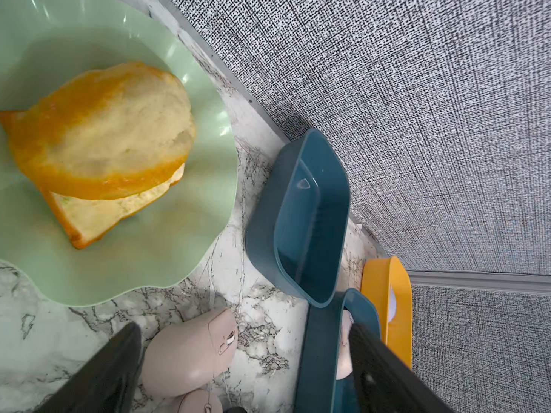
**Question:** Would the gripper still be short of the pink mouse located at x=191, y=350 after advancing 7 cm in the direction it points? Reply YES or NO.
**Answer:** YES

**Question:** Report the horizontal and vertical correction that brings the gripper in line with the pink mouse located at x=191, y=350. (in centimetres) Round it.
**Answer:** 5 cm to the left and 15 cm down.

